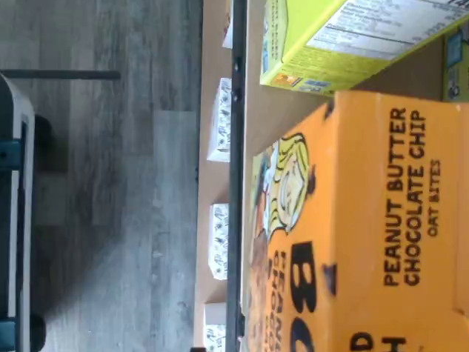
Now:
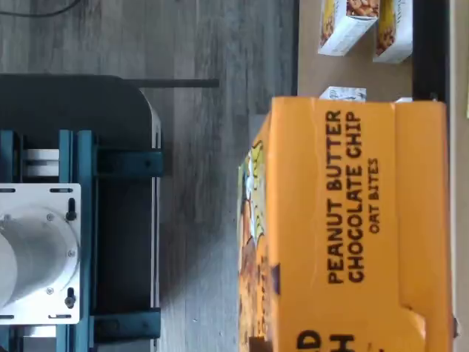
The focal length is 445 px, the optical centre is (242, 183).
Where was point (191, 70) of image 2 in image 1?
[90, 61]
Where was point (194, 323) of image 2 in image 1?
[89, 334]
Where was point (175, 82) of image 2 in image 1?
[72, 73]
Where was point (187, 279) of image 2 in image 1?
[82, 286]
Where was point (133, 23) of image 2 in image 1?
[27, 9]
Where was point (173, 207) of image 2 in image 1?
[68, 208]
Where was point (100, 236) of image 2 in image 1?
out of view
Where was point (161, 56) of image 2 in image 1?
[57, 45]
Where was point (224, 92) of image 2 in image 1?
[126, 85]
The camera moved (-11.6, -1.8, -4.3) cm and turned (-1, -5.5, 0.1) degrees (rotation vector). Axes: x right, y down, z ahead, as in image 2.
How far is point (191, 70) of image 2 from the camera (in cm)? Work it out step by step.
Match in image 1: (90, 61)
Lens distortion: small
Corrected for the turn = (90, 61) rotated by (1, 5.5, -0.1) degrees = (136, 56)
Disparity in x = 136 − 191 = -55 px
Pixels from centre = 136 − 242 = -106 px
Depth = (focal length × move right − pixels from centre × move ahead) ÷ disparity = (445 × (-11.6) − (-106) × (-4.3)) ÷ (-55) = (-5162 − 455.8) ÷ (-55) = -5617.8 ÷ (-55) = 102.1 cm
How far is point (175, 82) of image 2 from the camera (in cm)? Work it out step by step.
Match in image 1: (72, 73)
Lens distortion: small
Corrected for the turn = (72, 73) rotated by (1, 5.5, -0.1) degrees = (119, 69)
Disparity in x = 119 − 175 = -56 px
Pixels from centre = 119 − 242 = -123 px
Depth = (focal length × move right − pixels from centre × move ahead) ÷ disparity = (445 × (-11.6) − (-123) × (-4.3)) ÷ (-56) = (-5162 − 528.9) ÷ (-56) = -5690.9 ÷ (-56) = 101.6 cm
